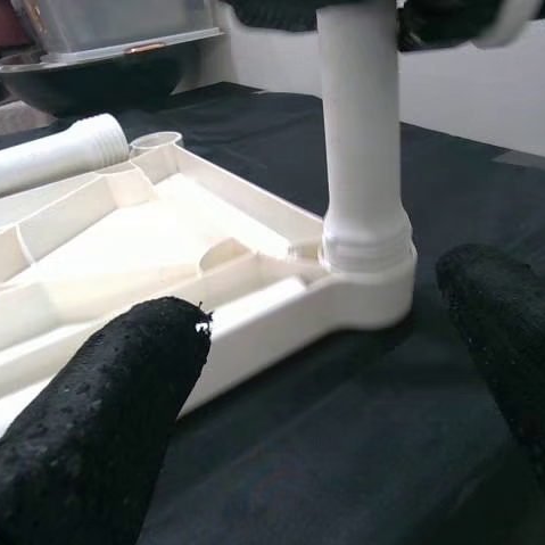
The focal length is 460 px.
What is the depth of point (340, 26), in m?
0.168
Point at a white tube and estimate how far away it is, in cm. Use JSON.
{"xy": [368, 232], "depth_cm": 21.1}
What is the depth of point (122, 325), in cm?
7.6
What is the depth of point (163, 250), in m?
0.311
